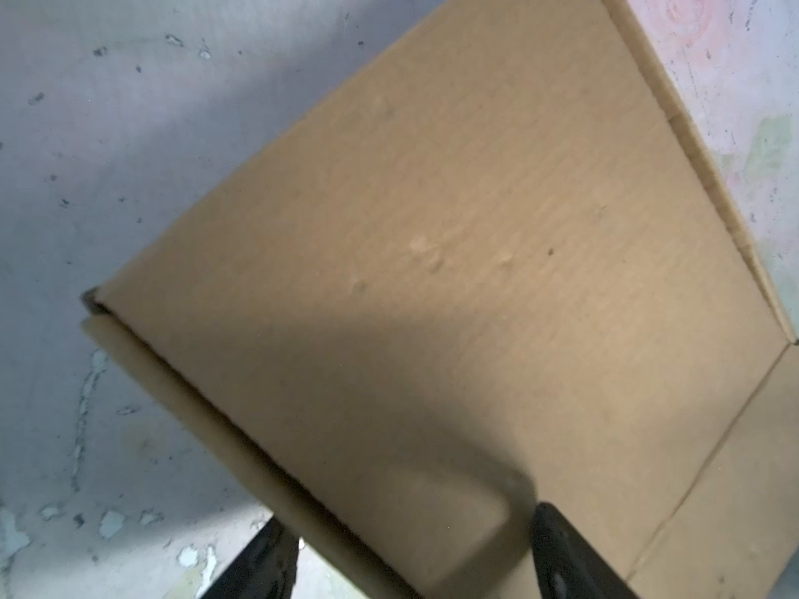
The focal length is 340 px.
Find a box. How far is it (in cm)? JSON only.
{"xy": [460, 317], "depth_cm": 8.9}
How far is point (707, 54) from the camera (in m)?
0.186
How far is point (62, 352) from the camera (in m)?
0.106
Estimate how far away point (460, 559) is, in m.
0.087
